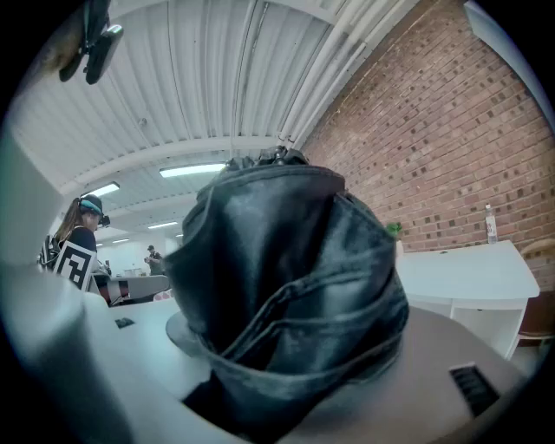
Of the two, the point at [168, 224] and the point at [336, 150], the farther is the point at [168, 224].
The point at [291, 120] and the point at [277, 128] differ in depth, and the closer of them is the point at [291, 120].
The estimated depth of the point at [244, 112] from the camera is 1.54 m.
